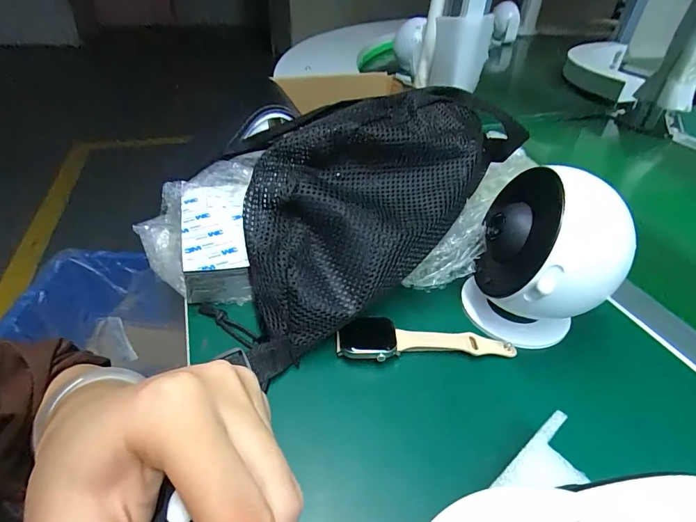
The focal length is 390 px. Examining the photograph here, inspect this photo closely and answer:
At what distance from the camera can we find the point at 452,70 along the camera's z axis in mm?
550

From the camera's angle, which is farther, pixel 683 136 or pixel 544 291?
pixel 683 136

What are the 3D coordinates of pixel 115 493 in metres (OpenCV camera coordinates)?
(-0.062, 0.062, 0.105)

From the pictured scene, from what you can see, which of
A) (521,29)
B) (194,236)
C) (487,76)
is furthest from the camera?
(521,29)

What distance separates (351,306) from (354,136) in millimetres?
123

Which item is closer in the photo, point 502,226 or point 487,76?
point 502,226

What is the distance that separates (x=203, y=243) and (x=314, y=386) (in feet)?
0.477

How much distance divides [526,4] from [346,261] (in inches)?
76.96

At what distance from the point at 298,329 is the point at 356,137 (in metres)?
0.143

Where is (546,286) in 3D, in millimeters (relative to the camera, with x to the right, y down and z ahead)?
(122, 16, 239)

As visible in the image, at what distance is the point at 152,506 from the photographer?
0.366 ft

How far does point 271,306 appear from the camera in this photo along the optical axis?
262 millimetres

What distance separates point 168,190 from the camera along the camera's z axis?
0.350 meters

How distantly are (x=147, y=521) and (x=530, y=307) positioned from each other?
24.5 cm

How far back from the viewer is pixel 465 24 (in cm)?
46.7

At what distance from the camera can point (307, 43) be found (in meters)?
1.169

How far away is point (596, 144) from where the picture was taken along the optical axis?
0.875 m

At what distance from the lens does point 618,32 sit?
1.342 metres

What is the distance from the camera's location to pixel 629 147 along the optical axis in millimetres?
775

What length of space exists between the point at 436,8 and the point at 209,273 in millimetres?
494

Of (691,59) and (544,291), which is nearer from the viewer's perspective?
(544,291)

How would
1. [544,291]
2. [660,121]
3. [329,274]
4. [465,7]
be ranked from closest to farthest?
1. [544,291]
2. [329,274]
3. [465,7]
4. [660,121]

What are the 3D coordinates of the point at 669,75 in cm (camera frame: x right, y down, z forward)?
(54.7, -31.6, 66.3)
